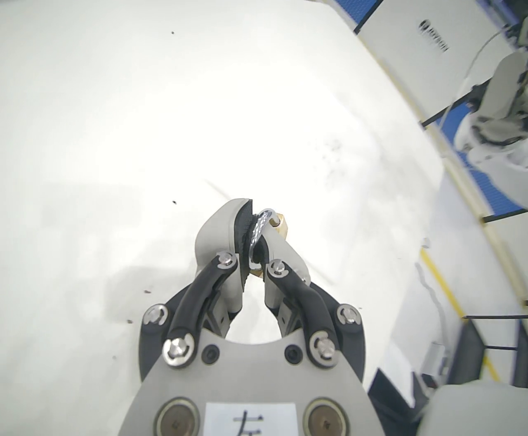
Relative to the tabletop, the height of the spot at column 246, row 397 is 0.130 m.
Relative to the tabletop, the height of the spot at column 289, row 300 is 0.115 m.
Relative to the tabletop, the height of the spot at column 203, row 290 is 0.105 m.
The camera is 0.188 m above the tabletop.
